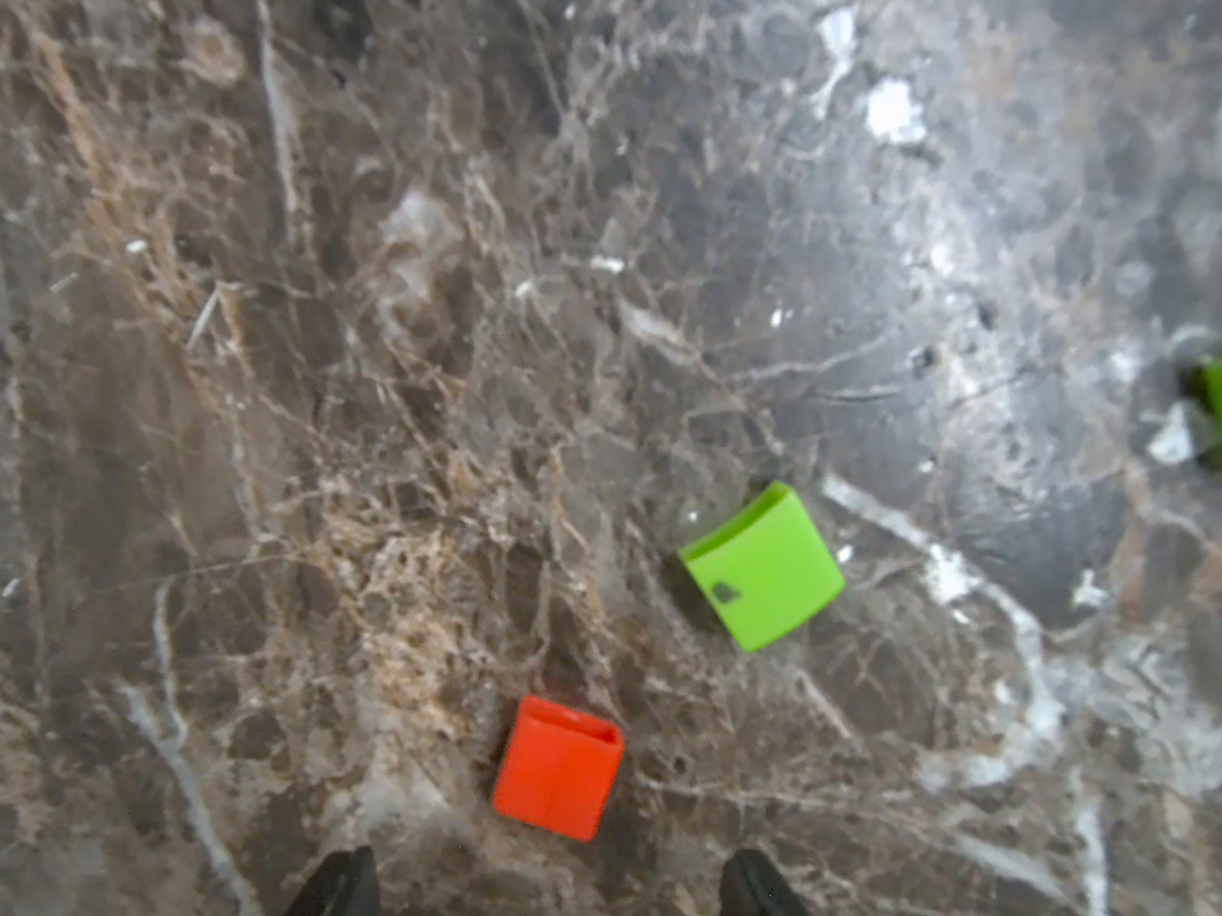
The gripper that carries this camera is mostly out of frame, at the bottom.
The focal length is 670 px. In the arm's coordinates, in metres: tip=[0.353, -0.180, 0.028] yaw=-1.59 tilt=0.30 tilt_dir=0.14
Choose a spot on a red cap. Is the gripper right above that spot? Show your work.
Red cap: pixel (555, 768)
Spot straight below the gripper: (548, 826)
Gap right in the image ≈ 0.001 m
Gap up in the image ≈ 0.010 m
Image right, in the arm's axes = (cos(yaw), sin(yaw)) = (cos(-1.59), sin(-1.59)) = (-0.019, -1.000)
Image up, in the arm's axes = (-sin(yaw), cos(yaw)) = (1.000, -0.019)
Move = gap right × image right + gap up × image up = 0.001 × (-0.019, -1.000) + 0.010 × (1.000, -0.019) = (0.010, -0.001) m
Target = tip + move = (0.353, -0.180) + (0.010, -0.001) = (0.363, -0.181) m
Length of the move = √(0.010² + (-0.001)²) = 0.010 m
Lined up (within 0.02 m)? 0.010 < 0.02, so yes
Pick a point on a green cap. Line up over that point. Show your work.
Green cap: pixel (764, 569)
Spot straight below the gripper: (548, 826)
Gap right in the image ≈ 0.031 m
Gap up in the image ≈ 0.042 m
Image right, in the arm's axes = (cos(yaw), sin(yaw)) = (cos(-1.59), sin(-1.59)) = (-0.019, -1.000)
Image up, in the arm's axes = (-sin(yaw), cos(yaw)) = (1.000, -0.019)
Move = gap right × image right + gap up × image up = 0.031 × (-0.019, -1.000) + 0.042 × (1.000, -0.019) = (0.041, -0.032) m
Target = tip + move = (0.353, -0.180) + (0.041, -0.032) = (0.394, -0.212) m
Length of the move = √(0.041² + (-0.032)²) = 0.052 m
Already lined up (within 0.02 m)? 0.052 ≥ 0.02, so no
